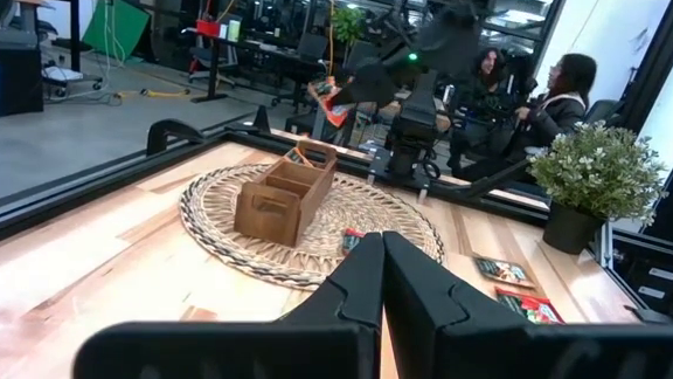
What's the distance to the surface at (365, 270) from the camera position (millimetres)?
80
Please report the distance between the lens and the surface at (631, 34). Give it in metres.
3.42
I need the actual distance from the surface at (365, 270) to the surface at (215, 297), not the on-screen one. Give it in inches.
12
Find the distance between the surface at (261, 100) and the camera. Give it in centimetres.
471
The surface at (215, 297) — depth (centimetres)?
36
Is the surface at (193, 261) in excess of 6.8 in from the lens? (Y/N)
Y
